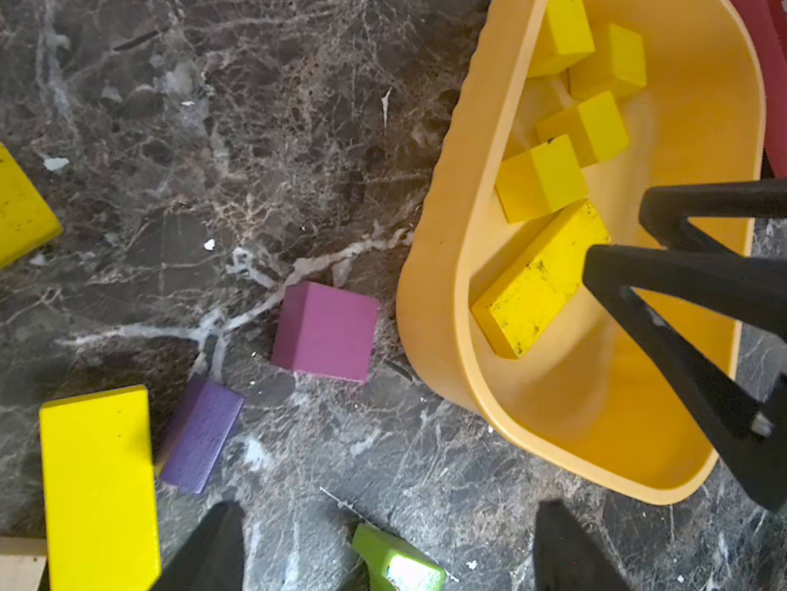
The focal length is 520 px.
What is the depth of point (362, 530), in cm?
20.9
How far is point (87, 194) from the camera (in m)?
0.181
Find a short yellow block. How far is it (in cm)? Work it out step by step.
Pixel: (534, 287)
Endpoints: (520, 255), (568, 301)
Span in pixels = sqrt((568 - 520)^2 + (301 - 255)^2) = 66 px
Real span ≈ 3.4 cm
Depth = focal length * real span / span in pixels = 520 * 3.4 / 66 = 26.8 cm
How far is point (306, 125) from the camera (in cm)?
22.4
